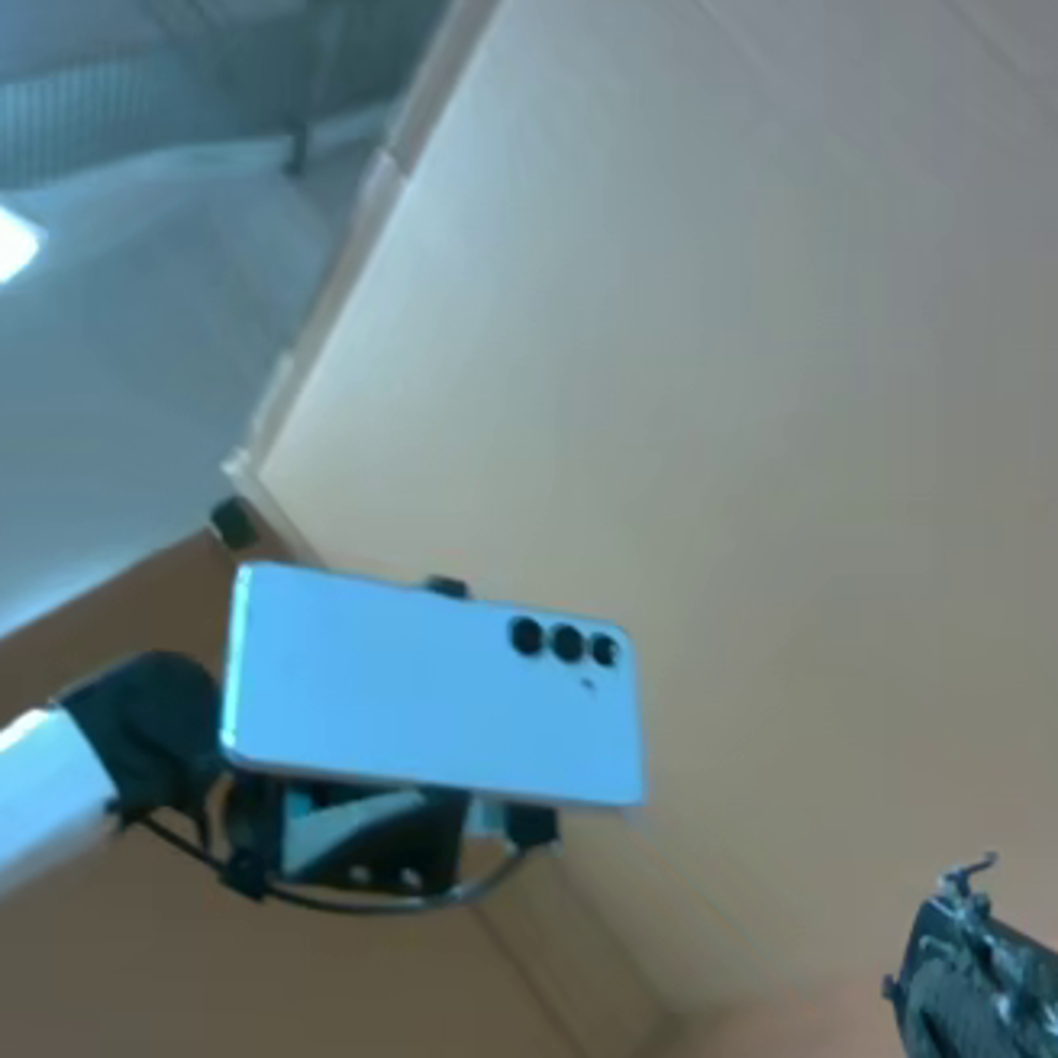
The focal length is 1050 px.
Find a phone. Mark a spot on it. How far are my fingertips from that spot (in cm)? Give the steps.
Where the fingertips would meet: pixel (397, 943), depth ≈ 9.5 cm
Phone: pixel (398, 685), depth ≈ 35.1 cm
Forward = object depth - fingertip depth = 35.1 - 9.5 = 25.6 cm
Right of the fingertips ≈ 0.0 cm
Down from the fingertips ≈ 0.8 cm
Distance = √(forward² + right² + down²) = √(25.6² + 0.0² + 0.8²) = 25.6 cm
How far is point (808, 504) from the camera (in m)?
0.73
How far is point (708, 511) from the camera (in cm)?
80.1
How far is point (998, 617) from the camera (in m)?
0.67
